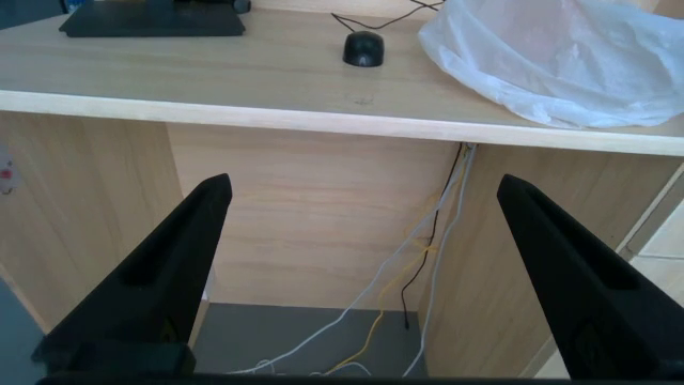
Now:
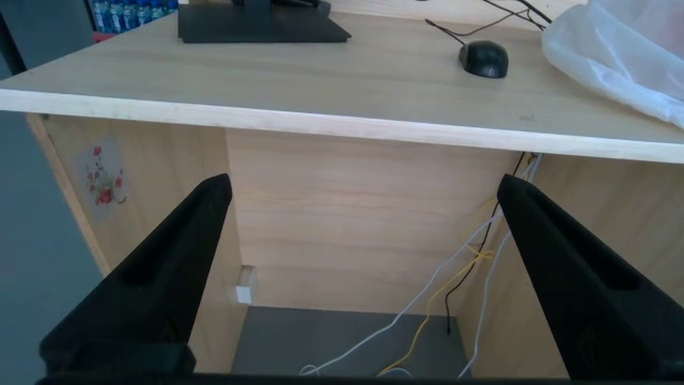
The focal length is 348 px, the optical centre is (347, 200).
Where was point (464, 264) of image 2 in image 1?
[416, 259]
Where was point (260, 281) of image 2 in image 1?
[217, 278]
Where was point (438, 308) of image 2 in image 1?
[392, 303]
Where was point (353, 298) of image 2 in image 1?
[311, 294]
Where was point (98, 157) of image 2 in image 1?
out of view
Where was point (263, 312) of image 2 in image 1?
[223, 307]
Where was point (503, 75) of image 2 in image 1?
[379, 64]
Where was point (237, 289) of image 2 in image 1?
hidden
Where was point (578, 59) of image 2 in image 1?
[436, 46]
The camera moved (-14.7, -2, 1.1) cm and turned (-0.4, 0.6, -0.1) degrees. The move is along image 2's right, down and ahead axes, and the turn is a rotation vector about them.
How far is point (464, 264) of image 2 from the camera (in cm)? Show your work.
Same point in image 1: (416, 259)
Lens distortion: small
Corrected for the turn = (416, 259) rotated by (0.4, -0.6, 0.1) degrees = (412, 257)
Parallax in x = 412 − 464 = -52 px
Pixels from centre = 412 − 347 = 65 px
Depth = (focal length × move right − pixels from centre × move ahead) / parallax = (348 × (-14.7) − 65 × 1.1) / (-52) = (-5115.6 − 71.5) / (-52) = -5187.1 / (-52) = 99.8 cm
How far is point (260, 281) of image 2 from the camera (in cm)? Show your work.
Same point in image 1: (217, 278)
Lens distortion: small
Corrected for the turn = (217, 278) rotated by (0.4, -0.6, 0.1) degrees = (213, 276)
Parallax in x = 213 − 260 = -47 px
Pixels from centre = 213 − 347 = -134 px
Depth = (focal length × move right − pixels from centre × move ahead) / parallax = (348 × (-14.7) − (-134) × 1.1) / (-47) = (-5115.6 − (-147.4)) / (-47) = -4968.2 / (-47) = 105.7 cm
